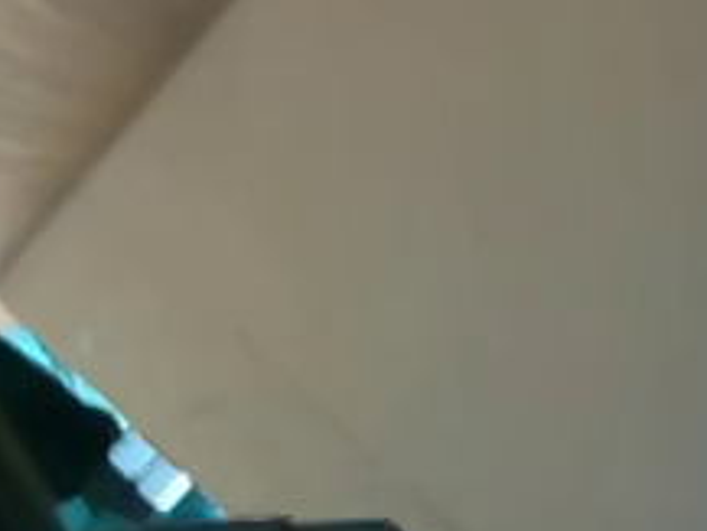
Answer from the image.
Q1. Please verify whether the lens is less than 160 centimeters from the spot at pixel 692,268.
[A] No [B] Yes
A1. B

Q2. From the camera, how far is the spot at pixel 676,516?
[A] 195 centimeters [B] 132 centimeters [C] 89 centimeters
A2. C

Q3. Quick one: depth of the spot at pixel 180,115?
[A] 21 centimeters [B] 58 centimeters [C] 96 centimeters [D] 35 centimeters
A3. C

